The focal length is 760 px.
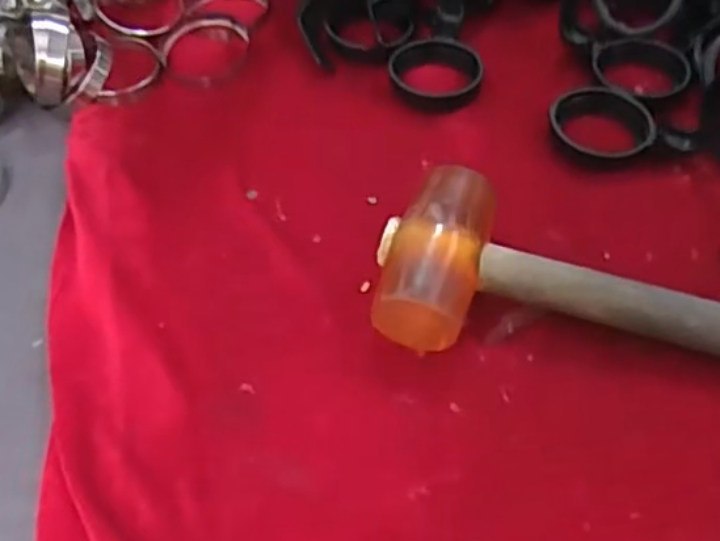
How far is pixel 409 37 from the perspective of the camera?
608 mm

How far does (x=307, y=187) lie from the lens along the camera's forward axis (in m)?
0.528

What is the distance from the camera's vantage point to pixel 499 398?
0.421 metres

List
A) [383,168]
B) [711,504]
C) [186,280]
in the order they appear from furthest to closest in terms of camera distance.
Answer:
[383,168] → [186,280] → [711,504]

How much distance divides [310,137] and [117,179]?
138mm

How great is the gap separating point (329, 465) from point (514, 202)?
0.220 meters

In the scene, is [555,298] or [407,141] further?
[407,141]

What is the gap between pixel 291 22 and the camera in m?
0.615

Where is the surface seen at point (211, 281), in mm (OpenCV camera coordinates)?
(-92, 7, 476)

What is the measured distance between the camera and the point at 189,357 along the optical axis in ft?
1.445

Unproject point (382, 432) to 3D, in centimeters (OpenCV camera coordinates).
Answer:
(1.2, 8.8, 41.0)

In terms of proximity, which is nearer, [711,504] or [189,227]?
[711,504]

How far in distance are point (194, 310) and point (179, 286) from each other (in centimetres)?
2.2

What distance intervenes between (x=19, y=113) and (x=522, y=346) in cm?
42.4

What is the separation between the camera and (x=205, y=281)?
476 millimetres

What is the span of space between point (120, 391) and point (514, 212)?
27.1 cm

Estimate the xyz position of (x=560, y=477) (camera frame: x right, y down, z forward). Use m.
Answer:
(0.105, 0.108, 0.392)

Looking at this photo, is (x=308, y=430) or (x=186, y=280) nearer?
(x=308, y=430)

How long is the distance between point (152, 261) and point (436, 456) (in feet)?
0.712

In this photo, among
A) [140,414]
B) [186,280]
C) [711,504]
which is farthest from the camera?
[186,280]

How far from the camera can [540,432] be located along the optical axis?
40.7 cm

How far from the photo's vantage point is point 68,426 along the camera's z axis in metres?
0.418

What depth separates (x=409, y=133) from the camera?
55.5cm
